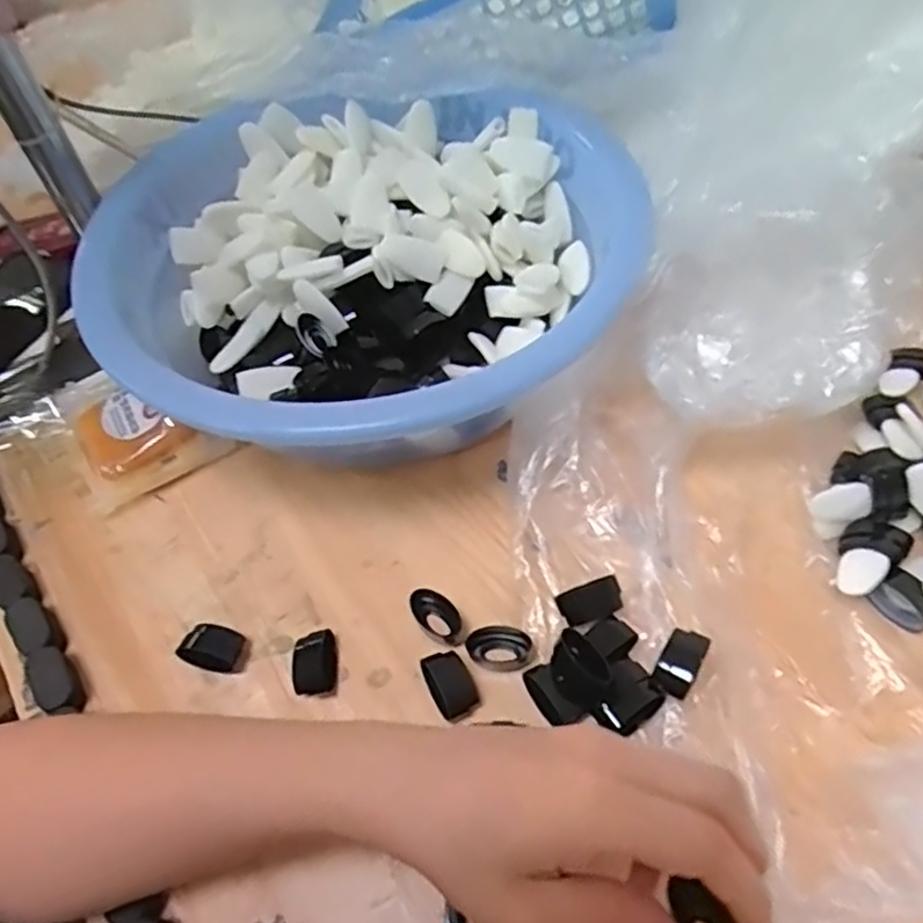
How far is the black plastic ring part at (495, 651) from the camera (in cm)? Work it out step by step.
Opposite edges: (465, 647), (534, 647)
Actual size ≈ 3.6 cm
Apparent size = 534 - 465 = 69 px
Focal length ≈ 700 px
Depth = focal length · actual size / apparent size = 700 · 3.6 / 69 = 36.5 cm
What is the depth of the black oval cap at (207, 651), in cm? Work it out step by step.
Opposite edges: (183, 638), (245, 658)
Actual size ≈ 3.5 cm
Apparent size = √((245 - 183)² + (658 - 638)²) = 65 px
Depth = focal length · actual size / apparent size = 700 · 3.5 / 65 = 37.7 cm
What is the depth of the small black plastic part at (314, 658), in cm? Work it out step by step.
Opposite edges: (316, 631), (315, 695)
Actual size ≈ 3.4 cm
Apparent size = √((316 - 315)² + (695 - 631)²) = 64 px
Depth = focal length · actual size / apparent size = 700 · 3.4 / 64 = 37.2 cm
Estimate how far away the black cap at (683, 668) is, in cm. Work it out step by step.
Opposite edges: (693, 631), (666, 693)
Actual size ≈ 3.3 cm
Apparent size = √((693 - 666)² + (693 - 631)²) = 68 px
Depth = focal length · actual size / apparent size = 700 · 3.3 / 68 = 34.0 cm
